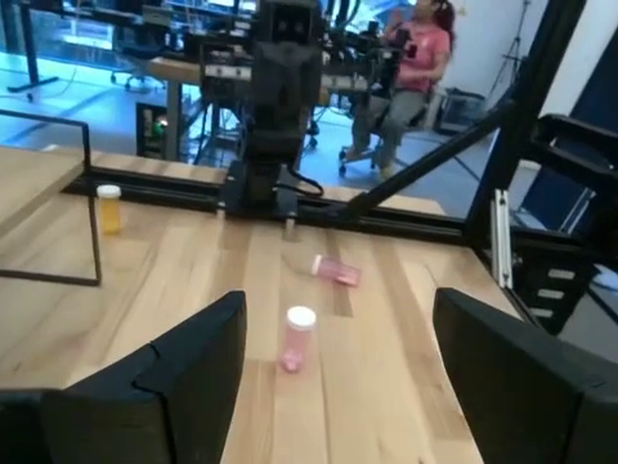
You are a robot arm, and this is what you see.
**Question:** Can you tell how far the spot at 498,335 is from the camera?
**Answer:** 7.7 cm

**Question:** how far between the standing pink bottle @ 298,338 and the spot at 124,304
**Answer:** 19.4 cm

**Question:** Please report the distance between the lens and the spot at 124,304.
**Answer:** 43.5 cm

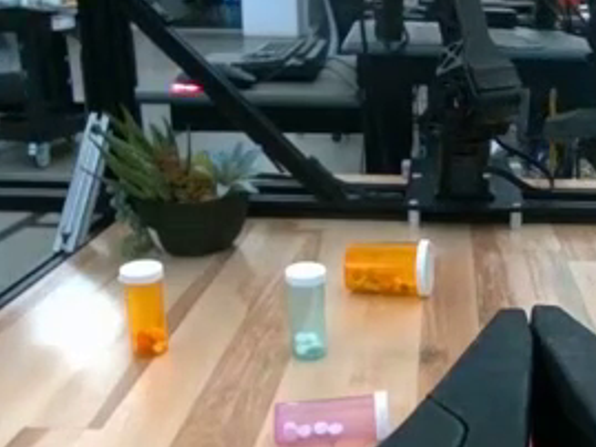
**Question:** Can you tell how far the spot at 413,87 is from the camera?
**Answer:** 112.5 cm

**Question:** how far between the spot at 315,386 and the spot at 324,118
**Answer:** 119.7 cm

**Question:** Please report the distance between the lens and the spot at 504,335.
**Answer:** 9.2 cm

